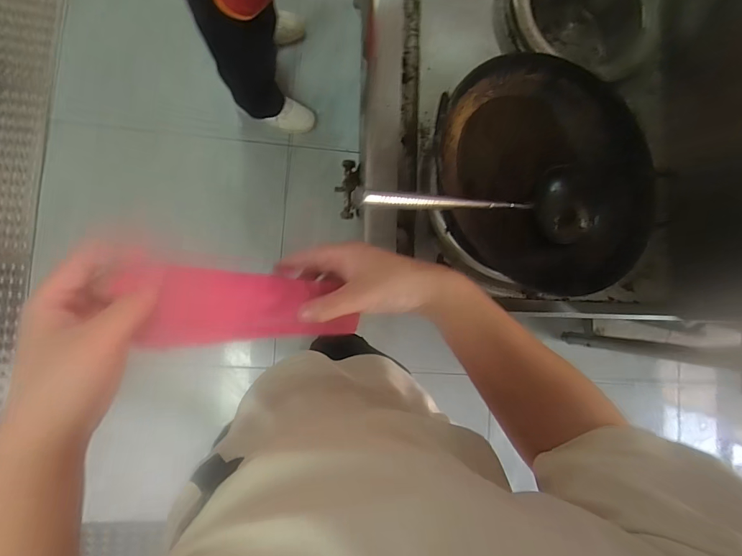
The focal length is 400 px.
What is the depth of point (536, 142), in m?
0.630
